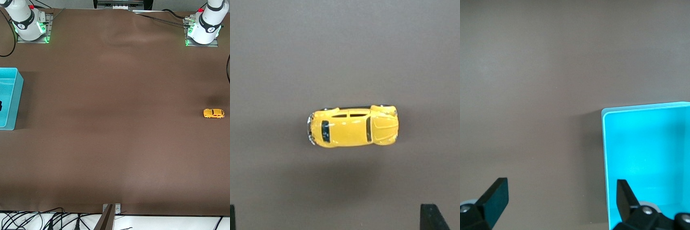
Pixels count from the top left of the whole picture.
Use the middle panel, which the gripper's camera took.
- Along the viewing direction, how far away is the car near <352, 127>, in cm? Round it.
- 36 cm
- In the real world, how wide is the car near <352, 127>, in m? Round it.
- 0.04 m
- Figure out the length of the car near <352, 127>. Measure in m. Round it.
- 0.11 m
